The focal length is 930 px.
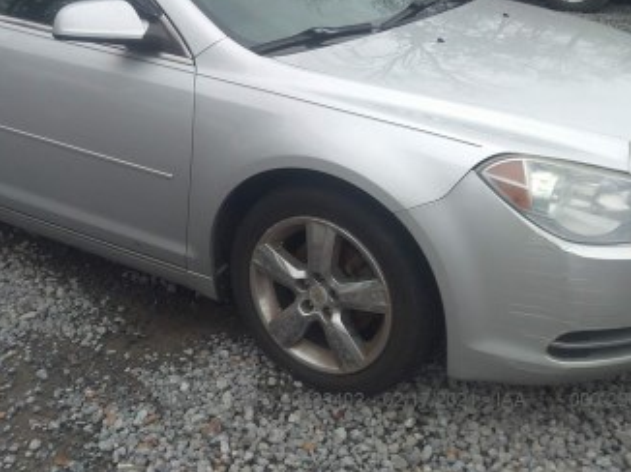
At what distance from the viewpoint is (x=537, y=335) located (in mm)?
2666

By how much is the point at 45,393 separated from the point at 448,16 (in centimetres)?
202

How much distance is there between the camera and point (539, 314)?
2630 mm

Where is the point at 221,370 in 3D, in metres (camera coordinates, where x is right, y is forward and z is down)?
(-0.32, 3.13, 0.45)

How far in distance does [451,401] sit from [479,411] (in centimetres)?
9

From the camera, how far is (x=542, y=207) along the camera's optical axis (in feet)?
8.44

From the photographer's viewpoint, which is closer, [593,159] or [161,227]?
[593,159]

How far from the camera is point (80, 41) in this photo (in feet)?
10.3

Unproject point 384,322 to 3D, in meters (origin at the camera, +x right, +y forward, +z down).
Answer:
(0.20, 2.84, 0.25)

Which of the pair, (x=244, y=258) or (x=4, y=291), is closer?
(x=244, y=258)

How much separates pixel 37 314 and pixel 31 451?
0.80m

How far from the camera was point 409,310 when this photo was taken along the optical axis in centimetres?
275

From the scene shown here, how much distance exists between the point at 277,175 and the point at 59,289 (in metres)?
1.22

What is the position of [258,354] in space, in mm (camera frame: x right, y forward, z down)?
(-199, 3222, 406)

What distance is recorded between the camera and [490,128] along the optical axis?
8.63 feet

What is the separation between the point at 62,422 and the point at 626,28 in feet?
21.2

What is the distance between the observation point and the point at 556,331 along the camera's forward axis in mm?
2650

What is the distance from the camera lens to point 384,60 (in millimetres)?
2985

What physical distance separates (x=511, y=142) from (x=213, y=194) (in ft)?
3.13

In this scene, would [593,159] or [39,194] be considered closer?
[593,159]

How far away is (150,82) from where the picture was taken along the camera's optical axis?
3.02 m
